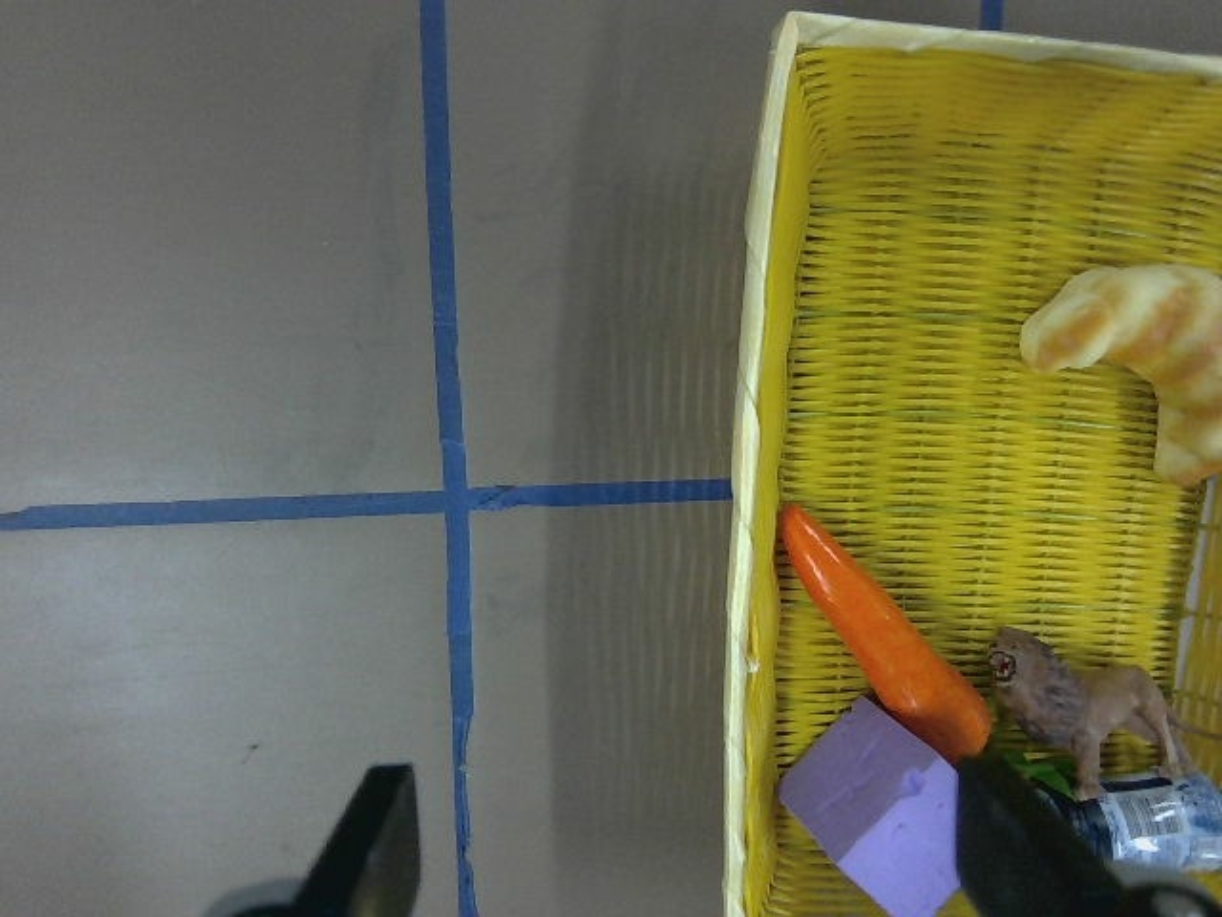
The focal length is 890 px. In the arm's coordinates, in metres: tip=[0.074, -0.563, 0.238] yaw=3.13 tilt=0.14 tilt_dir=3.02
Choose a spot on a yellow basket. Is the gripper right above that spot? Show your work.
Yellow basket: pixel (944, 172)
Spot straight below the gripper: (572, 530)
Gap right in the image ≈ 0.162 m
Gap up in the image ≈ 0.151 m
Image right, in the arm's axes = (cos(yaw), sin(yaw)) = (cos(3.13), sin(3.13)) = (-1.000, 0.012)
Image up, in the arm's axes = (-sin(yaw), cos(yaw)) = (-0.012, -1.000)
Move = gap right × image right + gap up × image up = 0.162 × (-1.000, 0.012) + 0.151 × (-0.012, -1.000) = (-0.164, -0.149) m
Goal = tip + move = (0.074, -0.563) + (-0.164, -0.149) = (-0.090, -0.712) m
Length of the move = √((-0.164)² + (-0.149)²) = 0.222 m
Lined up (within 0.02 m)? 0.222 ≥ 0.02, so no
